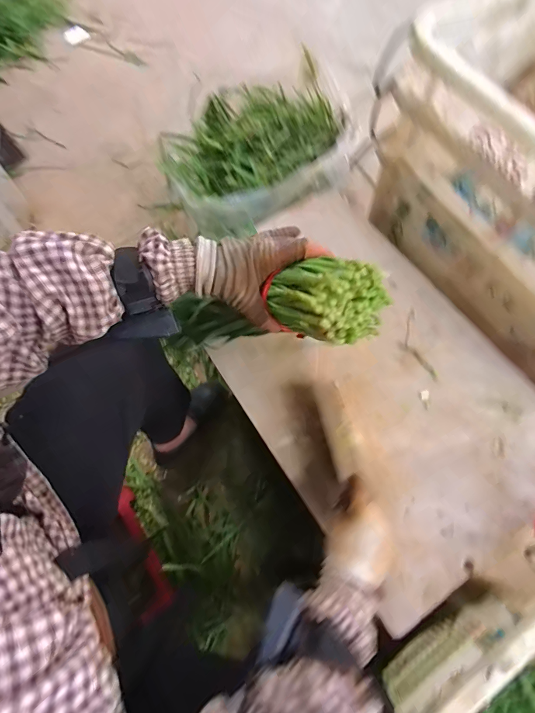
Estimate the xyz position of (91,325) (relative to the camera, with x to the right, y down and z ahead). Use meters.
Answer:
(-0.165, -0.029, 0.322)

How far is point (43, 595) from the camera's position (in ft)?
0.815

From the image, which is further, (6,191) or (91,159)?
(91,159)

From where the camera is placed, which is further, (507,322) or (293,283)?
(507,322)

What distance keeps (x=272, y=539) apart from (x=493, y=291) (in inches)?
26.62

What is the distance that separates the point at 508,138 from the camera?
497mm

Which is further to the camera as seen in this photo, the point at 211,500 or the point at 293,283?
the point at 211,500

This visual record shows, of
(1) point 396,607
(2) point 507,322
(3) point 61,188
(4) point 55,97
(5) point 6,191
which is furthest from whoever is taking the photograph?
(4) point 55,97

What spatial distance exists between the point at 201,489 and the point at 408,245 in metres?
0.729

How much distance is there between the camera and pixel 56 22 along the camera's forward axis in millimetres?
1389

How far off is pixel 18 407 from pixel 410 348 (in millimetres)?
606

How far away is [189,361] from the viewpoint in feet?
3.001

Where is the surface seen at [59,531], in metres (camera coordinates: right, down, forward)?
(-0.228, 0.192, 0.376)

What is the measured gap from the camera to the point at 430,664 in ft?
1.668

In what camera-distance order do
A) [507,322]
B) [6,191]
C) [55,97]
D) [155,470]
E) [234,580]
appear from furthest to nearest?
[55,97]
[6,191]
[155,470]
[234,580]
[507,322]

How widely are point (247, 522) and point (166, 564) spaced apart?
0.606 feet

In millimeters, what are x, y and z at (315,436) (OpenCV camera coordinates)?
(77, 127, 546)

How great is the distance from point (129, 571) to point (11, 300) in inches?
26.47

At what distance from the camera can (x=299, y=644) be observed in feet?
1.085

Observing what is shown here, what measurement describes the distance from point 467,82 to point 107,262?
0.543 m

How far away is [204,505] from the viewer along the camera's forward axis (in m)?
0.788

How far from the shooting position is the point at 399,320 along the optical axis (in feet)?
2.029

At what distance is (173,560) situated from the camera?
73.7cm
